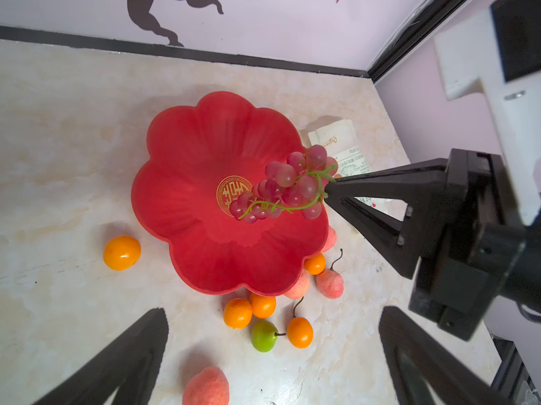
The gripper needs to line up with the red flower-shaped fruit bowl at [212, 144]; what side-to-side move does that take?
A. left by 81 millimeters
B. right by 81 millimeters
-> A
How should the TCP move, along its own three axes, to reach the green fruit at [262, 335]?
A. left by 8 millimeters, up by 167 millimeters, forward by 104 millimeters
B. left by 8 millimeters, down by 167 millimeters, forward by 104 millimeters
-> B
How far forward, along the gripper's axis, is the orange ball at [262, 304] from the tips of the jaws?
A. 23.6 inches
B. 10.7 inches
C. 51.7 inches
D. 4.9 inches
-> D
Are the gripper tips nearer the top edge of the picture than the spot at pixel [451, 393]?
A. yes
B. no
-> A
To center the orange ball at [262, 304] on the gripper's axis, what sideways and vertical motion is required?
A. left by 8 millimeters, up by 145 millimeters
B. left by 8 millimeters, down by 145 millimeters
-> B
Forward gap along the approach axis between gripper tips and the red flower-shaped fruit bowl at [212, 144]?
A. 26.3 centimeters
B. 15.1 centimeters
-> A
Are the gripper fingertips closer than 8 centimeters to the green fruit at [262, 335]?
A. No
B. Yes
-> A
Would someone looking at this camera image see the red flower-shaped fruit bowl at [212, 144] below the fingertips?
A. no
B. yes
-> A
